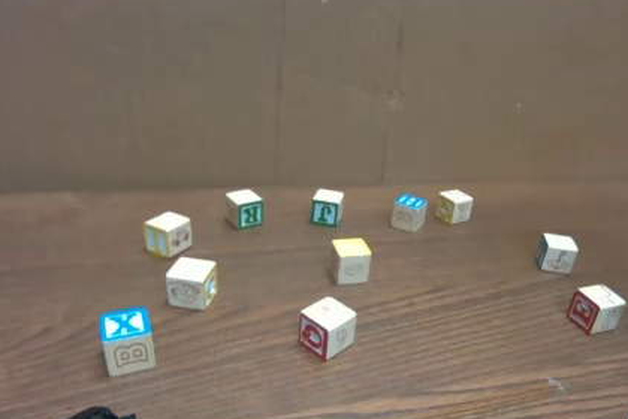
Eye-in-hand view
width check, the small cube at pixel [329, 320] vs 0.024 m: is it wider
yes
Depth estimate for the small cube at pixel [329, 320], please. Tell me briefly.
0.350 m from the camera.
